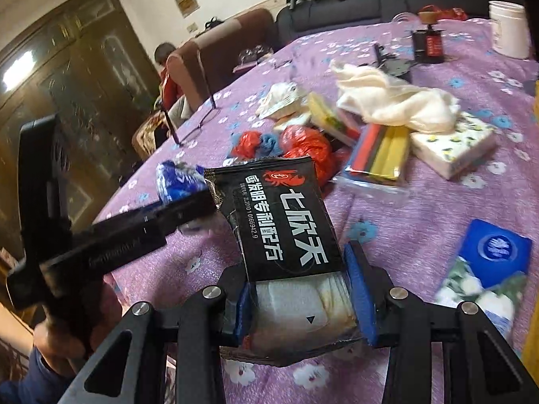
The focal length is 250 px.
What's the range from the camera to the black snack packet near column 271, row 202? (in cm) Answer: 12.1 cm.
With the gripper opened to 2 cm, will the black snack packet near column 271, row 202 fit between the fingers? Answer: Nope.
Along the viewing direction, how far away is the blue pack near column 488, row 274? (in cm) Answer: 10.2 cm.
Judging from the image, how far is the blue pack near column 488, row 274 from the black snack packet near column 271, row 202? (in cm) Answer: 13.0 cm.
